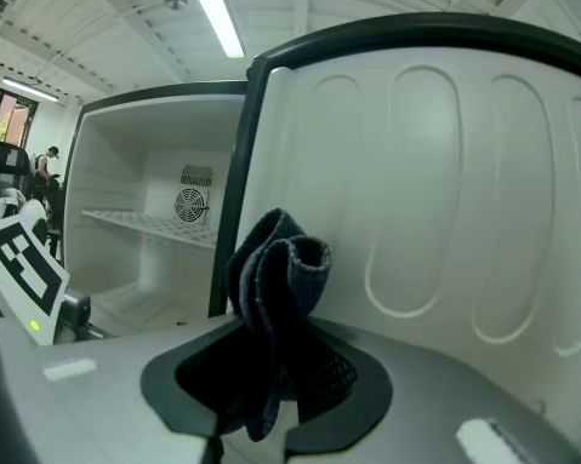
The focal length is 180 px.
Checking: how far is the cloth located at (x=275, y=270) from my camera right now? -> 8.8 centimeters
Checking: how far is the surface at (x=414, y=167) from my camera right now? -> 8.9 centimeters
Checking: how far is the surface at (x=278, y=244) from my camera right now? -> 8.6 centimeters
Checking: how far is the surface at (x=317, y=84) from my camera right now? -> 11.5 centimeters
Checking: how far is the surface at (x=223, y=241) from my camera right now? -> 14.6 centimeters
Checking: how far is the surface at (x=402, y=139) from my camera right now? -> 9.2 centimeters
